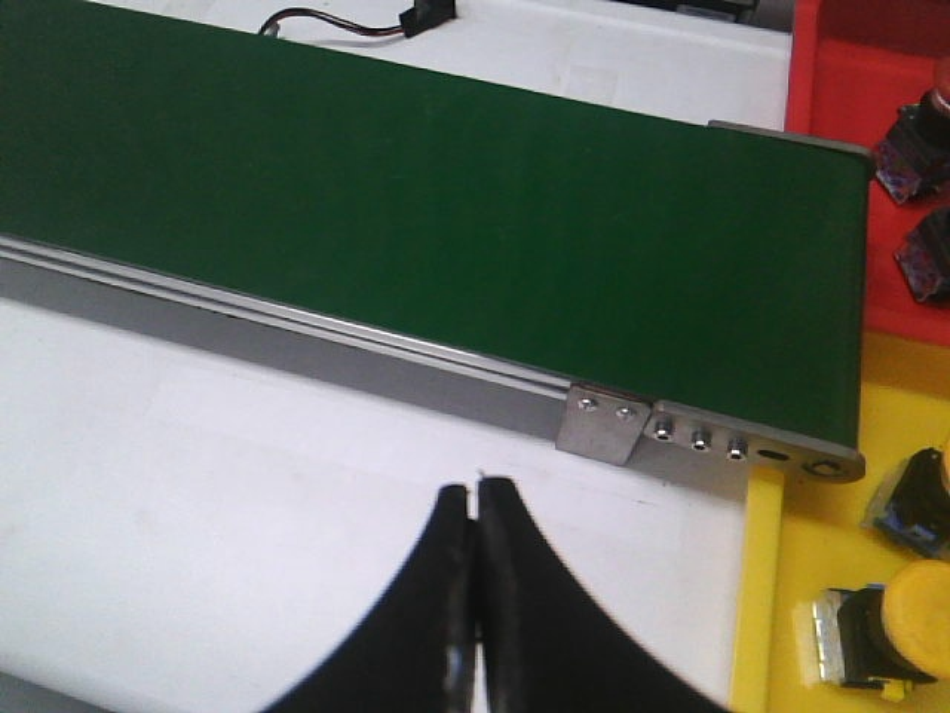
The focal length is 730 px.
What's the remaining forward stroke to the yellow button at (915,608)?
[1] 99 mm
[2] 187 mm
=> [1]
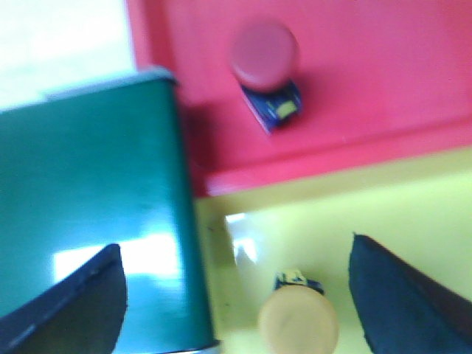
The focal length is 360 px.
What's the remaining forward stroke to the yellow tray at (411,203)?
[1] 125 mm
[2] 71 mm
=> [1]
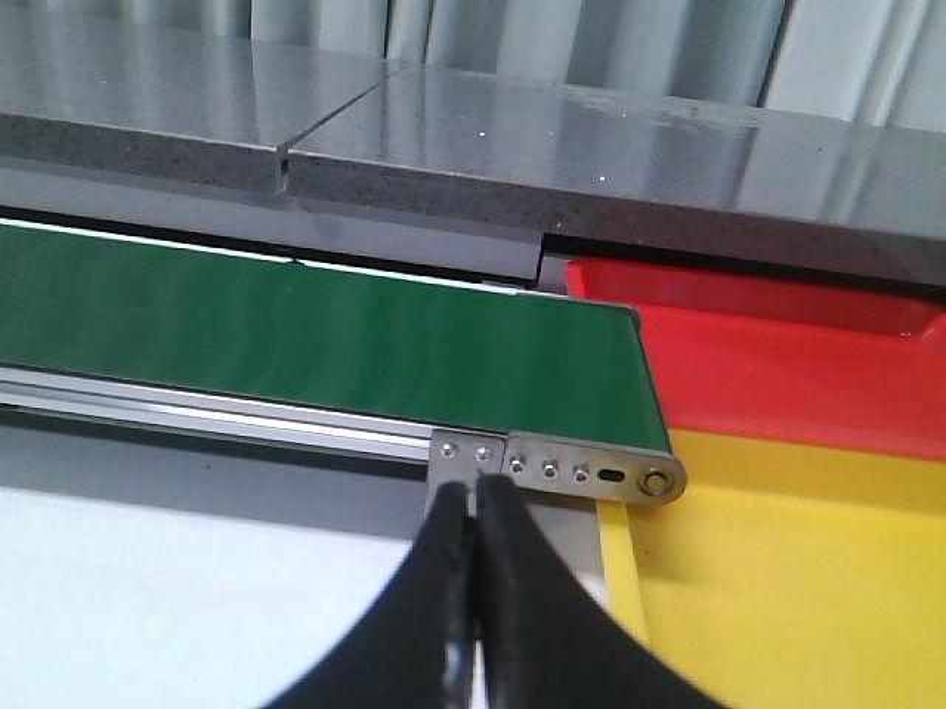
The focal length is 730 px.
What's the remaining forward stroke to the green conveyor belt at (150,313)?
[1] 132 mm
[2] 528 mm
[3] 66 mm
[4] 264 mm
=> [4]
